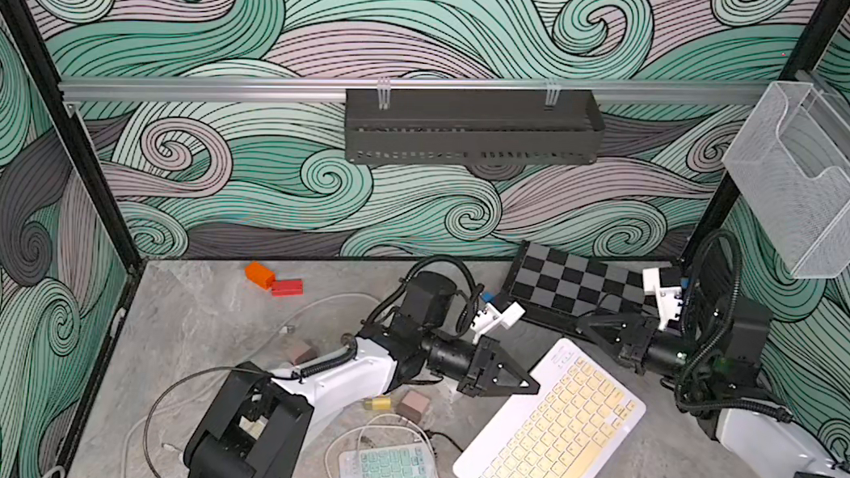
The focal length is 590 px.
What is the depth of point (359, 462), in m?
0.944
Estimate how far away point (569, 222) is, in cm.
122.1
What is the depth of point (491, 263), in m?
1.243
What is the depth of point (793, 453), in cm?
52.5
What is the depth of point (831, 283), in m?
0.895
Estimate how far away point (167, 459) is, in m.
0.950
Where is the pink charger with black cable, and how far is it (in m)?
(413, 406), 0.993 m
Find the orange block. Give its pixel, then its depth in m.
(256, 272), 1.210 m
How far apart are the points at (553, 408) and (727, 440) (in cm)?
22.0
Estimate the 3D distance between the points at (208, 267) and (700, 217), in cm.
101.6
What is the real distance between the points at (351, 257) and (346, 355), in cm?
64.4
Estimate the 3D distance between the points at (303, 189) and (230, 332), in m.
0.311
